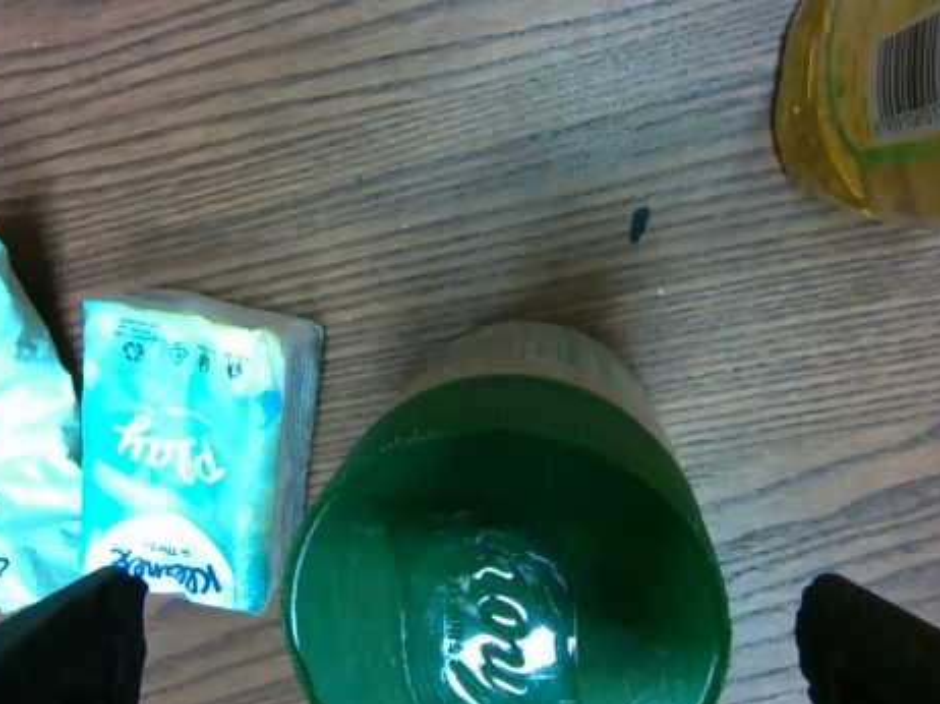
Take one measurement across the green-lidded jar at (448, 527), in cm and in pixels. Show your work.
Physical size ≈ 5.5 cm
Edge pixels: (302, 527), (702, 527)
Size in pixels = 702 - 302 = 400 px
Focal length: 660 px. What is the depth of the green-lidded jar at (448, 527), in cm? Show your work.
Distance from the camera = focal length × physical size / size in pixels = 660 × 5.5 / 400 = 9.1 cm
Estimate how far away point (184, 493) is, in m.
0.158
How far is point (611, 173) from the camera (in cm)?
15.9
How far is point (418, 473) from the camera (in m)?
0.090
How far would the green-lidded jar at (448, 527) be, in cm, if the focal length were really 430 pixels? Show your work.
Distance from the camera = focal length × physical size / size in pixels = 430 × 5.5 / 400 = 5.9 cm
